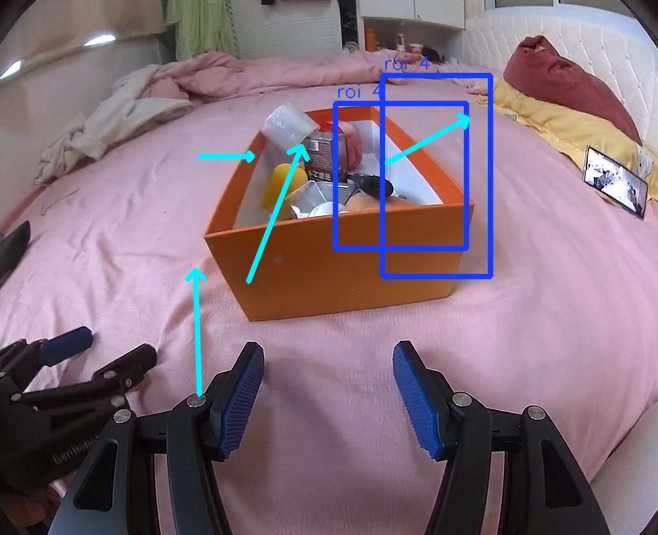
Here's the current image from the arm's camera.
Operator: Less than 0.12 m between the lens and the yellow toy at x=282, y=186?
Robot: No
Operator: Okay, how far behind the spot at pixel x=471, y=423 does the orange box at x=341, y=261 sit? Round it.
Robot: 0.07 m
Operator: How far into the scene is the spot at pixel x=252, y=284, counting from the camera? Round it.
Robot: 0.13 m
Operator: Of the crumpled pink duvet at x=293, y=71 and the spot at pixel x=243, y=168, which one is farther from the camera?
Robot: The crumpled pink duvet at x=293, y=71
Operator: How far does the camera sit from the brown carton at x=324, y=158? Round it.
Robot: 0.24 m
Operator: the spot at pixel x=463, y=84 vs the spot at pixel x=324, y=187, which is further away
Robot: The spot at pixel x=463, y=84
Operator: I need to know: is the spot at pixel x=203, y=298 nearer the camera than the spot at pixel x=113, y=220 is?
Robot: Yes
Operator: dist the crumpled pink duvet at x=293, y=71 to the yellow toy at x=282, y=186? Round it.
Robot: 0.99 m
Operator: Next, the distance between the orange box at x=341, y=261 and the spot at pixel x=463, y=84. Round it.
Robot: 1.32 m
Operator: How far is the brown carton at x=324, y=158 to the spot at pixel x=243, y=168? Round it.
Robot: 0.09 m
